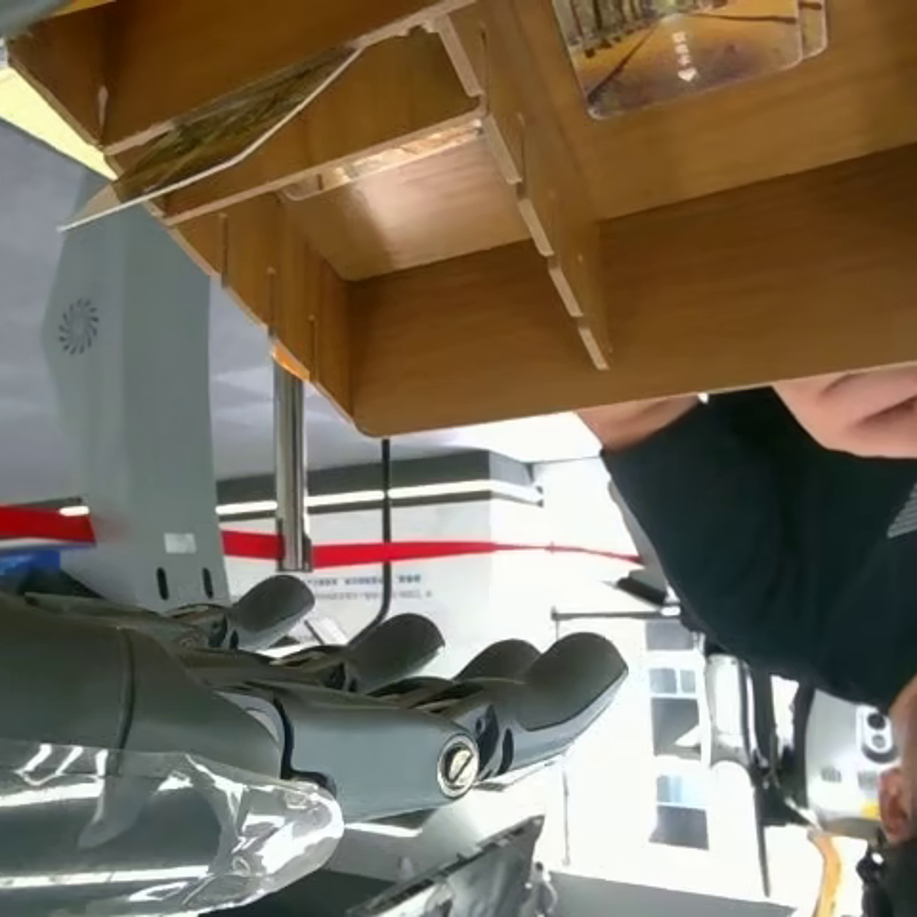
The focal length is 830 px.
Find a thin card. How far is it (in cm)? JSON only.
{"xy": [654, 48], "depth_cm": 21.9}
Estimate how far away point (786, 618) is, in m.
0.747
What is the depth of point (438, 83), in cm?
19.9
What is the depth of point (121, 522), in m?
1.230
